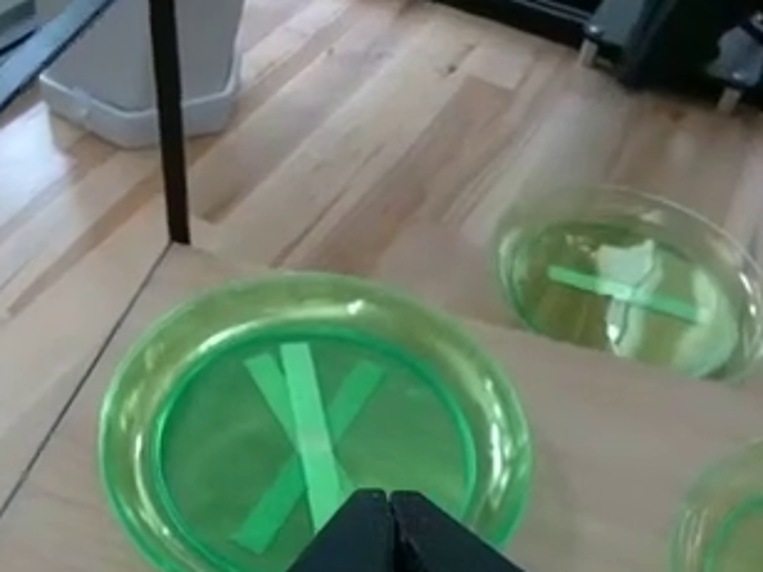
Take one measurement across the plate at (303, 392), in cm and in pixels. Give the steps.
True size ~ 16.0 cm
Opposite edges: (106, 483), (503, 377)
Size in the image = sqrt((503 - 106)**2 + (483 - 377)**2) = 411 px
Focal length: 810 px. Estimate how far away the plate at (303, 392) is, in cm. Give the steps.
Depth = focal length * true size / size in the image = 810 * 16.0 / 411 = 31.5 cm
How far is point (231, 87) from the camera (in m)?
0.505
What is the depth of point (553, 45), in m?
0.620
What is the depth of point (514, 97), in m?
0.569
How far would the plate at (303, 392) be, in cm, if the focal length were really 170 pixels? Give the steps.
Depth = focal length * true size / size in the image = 170 * 16.0 / 411 = 6.6 cm
